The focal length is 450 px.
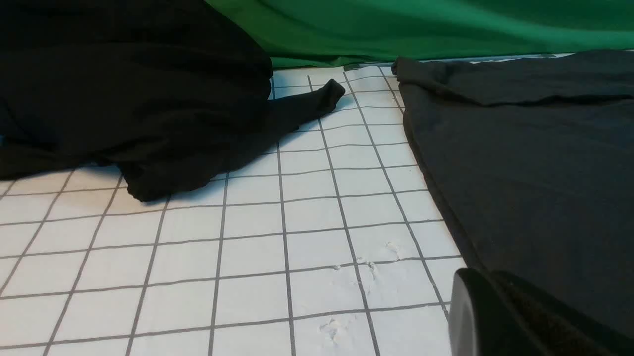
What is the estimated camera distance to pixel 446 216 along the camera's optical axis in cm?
33.4

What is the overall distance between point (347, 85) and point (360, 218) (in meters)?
0.247

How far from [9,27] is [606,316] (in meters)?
0.490

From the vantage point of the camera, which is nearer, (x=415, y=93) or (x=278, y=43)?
(x=415, y=93)

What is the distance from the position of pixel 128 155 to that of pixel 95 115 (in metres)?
0.049

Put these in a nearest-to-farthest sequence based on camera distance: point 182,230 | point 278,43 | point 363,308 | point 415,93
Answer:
point 363,308, point 182,230, point 415,93, point 278,43

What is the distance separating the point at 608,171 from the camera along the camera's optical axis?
0.372 m

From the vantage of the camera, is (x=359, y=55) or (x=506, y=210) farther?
(x=359, y=55)

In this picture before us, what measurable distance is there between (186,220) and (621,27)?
0.668 m

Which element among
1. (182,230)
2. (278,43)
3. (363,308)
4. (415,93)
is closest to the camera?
(363,308)

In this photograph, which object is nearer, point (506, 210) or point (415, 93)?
point (506, 210)

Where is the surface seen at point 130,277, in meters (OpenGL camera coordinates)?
(-0.124, -0.062, -0.295)

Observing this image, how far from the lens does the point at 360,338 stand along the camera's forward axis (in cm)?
25.4

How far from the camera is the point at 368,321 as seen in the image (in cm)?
26.3

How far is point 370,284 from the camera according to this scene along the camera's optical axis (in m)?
0.286

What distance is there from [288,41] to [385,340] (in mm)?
453

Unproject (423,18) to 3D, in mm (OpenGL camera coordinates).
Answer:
(139, 218, -593)

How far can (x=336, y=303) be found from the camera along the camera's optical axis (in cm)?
27.4

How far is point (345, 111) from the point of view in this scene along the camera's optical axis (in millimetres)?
482

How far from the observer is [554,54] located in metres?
0.631

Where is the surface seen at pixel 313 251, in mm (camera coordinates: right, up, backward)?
(-4, -47, -311)

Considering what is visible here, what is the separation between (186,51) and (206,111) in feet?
0.198

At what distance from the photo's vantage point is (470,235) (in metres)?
0.315
